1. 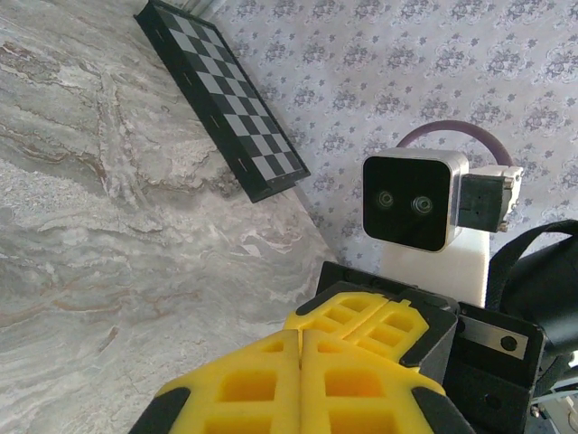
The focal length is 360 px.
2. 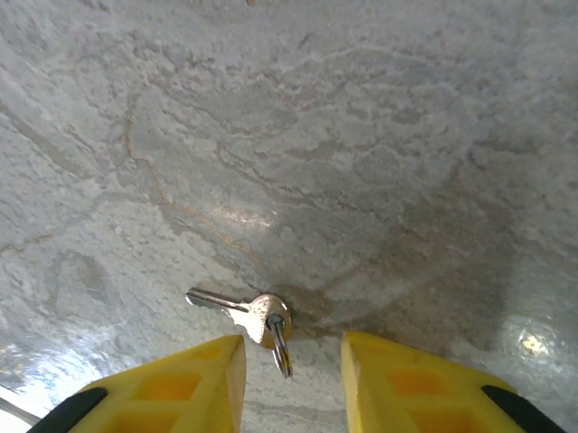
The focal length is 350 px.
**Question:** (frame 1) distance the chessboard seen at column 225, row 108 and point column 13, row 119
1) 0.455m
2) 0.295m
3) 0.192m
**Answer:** 2)

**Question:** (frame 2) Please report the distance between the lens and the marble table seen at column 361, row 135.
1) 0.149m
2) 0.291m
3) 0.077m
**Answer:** 3)

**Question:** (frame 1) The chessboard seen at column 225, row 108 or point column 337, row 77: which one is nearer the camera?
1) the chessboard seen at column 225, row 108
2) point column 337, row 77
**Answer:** 1)

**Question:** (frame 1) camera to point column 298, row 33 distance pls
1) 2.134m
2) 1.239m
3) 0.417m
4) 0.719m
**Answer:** 4)

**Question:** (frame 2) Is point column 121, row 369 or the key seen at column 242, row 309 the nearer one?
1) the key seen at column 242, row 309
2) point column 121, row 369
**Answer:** 1)

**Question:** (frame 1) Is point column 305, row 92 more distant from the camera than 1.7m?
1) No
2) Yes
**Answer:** 1)

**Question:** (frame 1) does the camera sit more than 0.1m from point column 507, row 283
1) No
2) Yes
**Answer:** 2)

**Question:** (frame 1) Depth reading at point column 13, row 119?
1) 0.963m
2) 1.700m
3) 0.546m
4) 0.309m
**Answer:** 4)

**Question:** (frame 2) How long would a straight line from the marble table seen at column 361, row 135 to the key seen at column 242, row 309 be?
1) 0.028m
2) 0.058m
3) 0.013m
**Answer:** 2)

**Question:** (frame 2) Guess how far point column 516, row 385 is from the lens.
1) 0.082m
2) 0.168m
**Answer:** 1)

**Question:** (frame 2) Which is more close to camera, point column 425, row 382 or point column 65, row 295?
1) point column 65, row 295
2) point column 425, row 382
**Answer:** 2)

